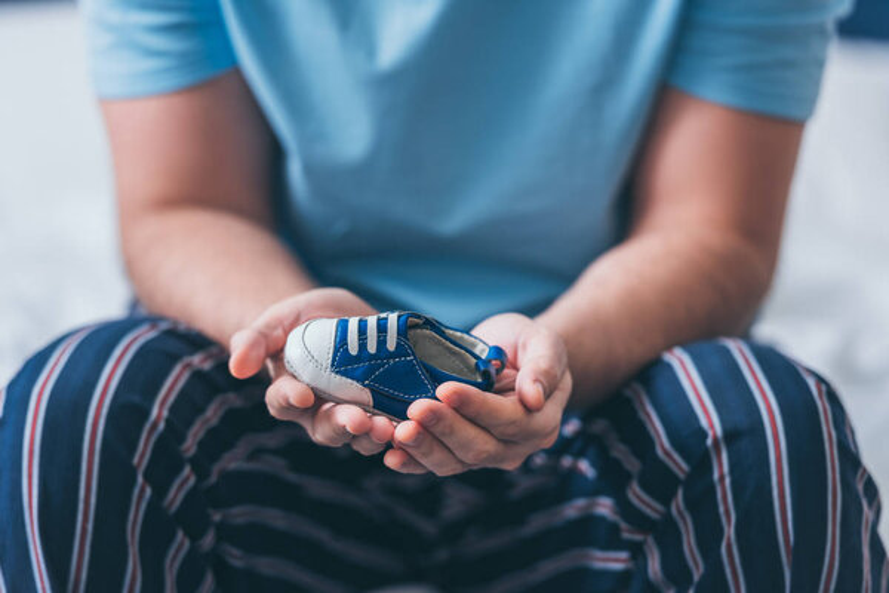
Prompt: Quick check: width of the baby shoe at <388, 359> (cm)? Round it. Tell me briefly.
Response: In reality, the baby shoe at <388, 359> is 5 cm wide.

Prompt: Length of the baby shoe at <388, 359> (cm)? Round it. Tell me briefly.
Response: Measured end to end, the baby shoe at <388, 359> is approximately 11 cm.

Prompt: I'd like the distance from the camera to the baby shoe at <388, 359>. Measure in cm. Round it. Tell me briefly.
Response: The distance from the camera to the baby shoe at <388, 359> is 71 cm.

